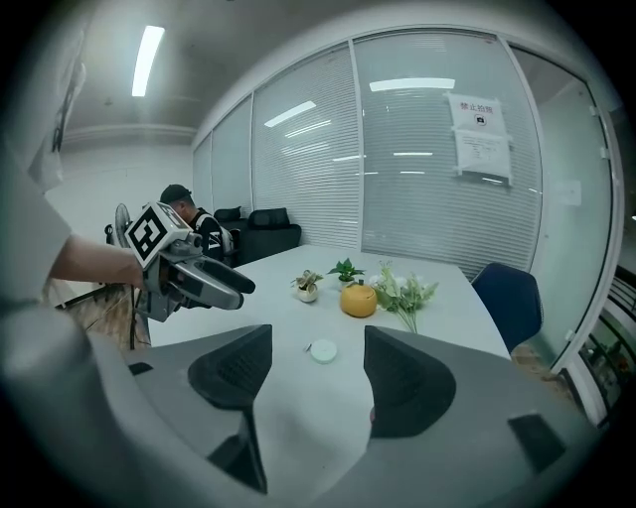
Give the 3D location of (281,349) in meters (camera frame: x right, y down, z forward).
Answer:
(-0.071, 0.198, 0.270)

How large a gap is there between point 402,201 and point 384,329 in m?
0.885

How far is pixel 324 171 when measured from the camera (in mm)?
965

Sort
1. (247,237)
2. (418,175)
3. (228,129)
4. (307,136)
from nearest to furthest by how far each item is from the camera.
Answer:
1. (418,175)
2. (307,136)
3. (247,237)
4. (228,129)

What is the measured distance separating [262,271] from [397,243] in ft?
2.510

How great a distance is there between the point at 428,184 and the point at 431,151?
0.613 ft

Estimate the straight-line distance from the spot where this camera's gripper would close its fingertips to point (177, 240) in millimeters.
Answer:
210

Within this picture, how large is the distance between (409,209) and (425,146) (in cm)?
37.4

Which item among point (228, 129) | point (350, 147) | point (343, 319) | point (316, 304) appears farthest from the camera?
point (228, 129)

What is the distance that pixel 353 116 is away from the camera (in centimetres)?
75.4

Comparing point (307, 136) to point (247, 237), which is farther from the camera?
point (247, 237)

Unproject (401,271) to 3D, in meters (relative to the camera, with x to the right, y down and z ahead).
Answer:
(0.390, 0.086, 0.629)

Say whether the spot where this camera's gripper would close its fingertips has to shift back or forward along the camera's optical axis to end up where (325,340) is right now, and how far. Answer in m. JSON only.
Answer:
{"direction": "forward", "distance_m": 0.176}

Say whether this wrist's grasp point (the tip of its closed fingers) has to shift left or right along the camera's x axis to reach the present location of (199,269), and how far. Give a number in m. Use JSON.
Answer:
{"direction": "left", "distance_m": 0.150}

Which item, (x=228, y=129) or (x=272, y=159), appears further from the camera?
(x=228, y=129)

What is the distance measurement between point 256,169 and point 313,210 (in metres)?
0.799

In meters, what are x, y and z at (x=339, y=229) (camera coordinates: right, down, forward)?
(0.157, -0.158, 1.018)

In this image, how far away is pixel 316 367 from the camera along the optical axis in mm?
232

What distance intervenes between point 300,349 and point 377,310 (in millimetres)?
233

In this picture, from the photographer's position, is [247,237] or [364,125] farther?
[247,237]

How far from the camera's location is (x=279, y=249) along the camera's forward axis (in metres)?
1.129

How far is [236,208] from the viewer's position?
150.9cm

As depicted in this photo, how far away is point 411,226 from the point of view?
76.8 centimetres

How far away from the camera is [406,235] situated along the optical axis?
79.5 centimetres

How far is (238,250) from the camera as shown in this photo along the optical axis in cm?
115.8

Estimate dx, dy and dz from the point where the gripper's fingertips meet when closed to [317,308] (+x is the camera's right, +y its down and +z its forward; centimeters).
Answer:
(1.0, 10.3, 30.1)

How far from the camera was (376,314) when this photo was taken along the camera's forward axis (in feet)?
1.216
